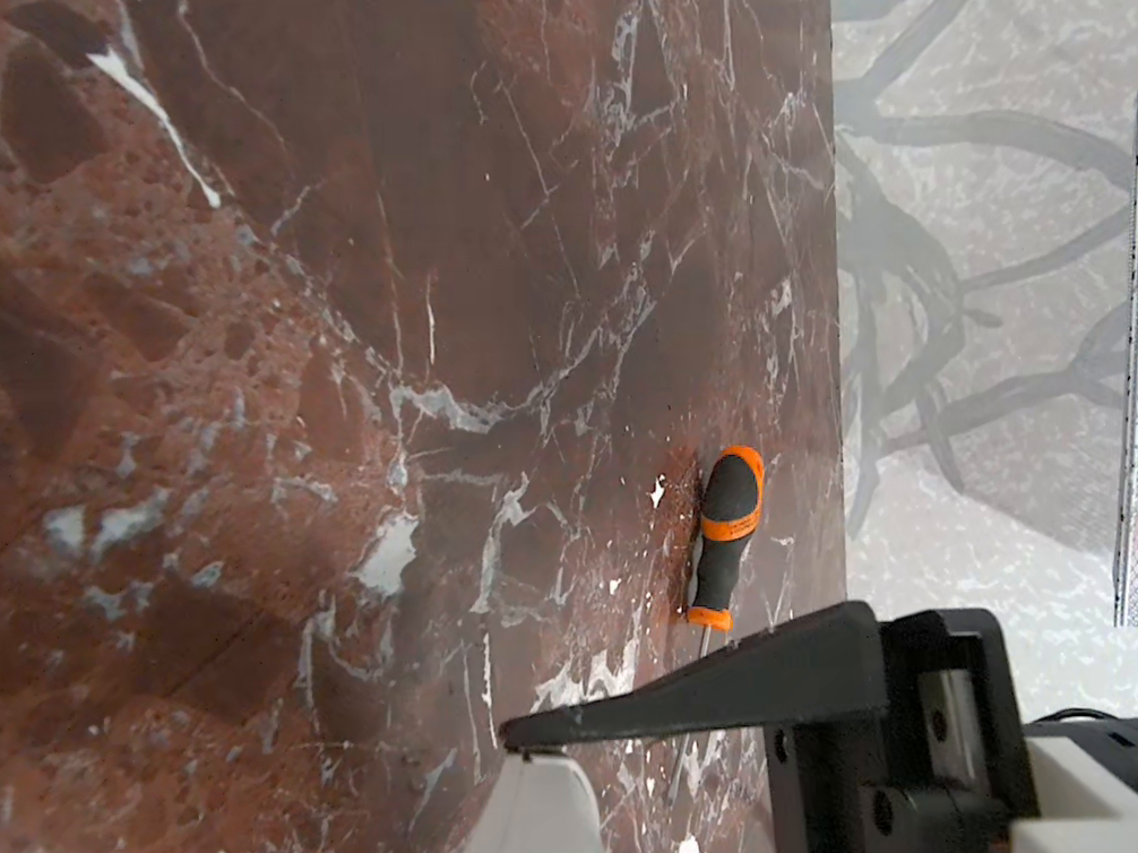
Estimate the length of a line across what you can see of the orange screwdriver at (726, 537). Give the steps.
Real size ≈ 7.8 cm
Edges: (714, 629), (739, 446)
Size in pixels = √((739 − 714)² + (629 − 446)²) = 185 px
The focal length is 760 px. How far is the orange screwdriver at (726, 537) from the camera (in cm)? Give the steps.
Distance = focal length × real size / size in pixels = 760 × 7.8 / 185 = 32.0 cm
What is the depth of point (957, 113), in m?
0.62
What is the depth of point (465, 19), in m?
0.20
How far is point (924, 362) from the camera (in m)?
0.67
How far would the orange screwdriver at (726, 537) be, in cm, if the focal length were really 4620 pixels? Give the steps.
Distance = focal length × real size / size in pixels = 4620 × 7.8 / 185 = 194.8 cm
